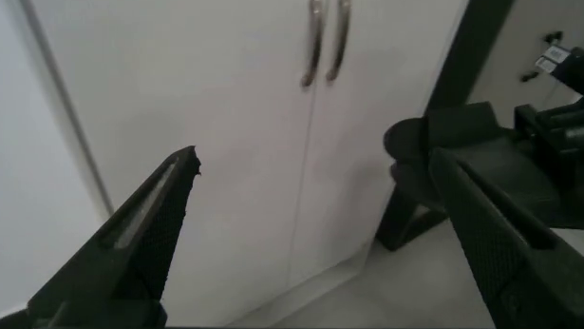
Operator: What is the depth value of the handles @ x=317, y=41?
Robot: 0.373 meters
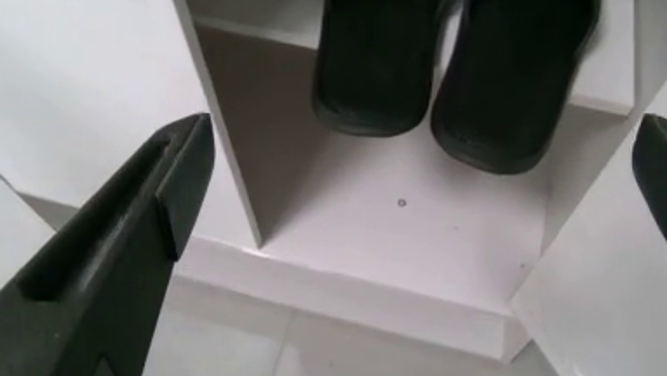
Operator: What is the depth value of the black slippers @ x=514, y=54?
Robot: 0.353 meters
